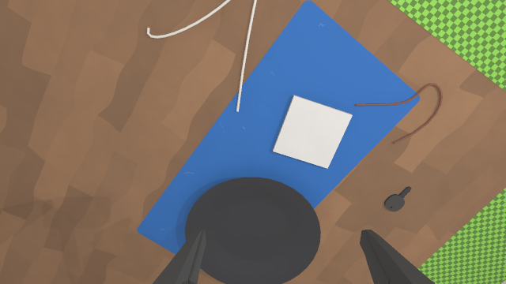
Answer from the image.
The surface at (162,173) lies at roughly 17.1 inches from the camera.
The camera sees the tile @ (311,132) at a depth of 15.7 inches.
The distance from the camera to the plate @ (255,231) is 18.1 inches.
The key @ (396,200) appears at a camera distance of 17.2 inches.
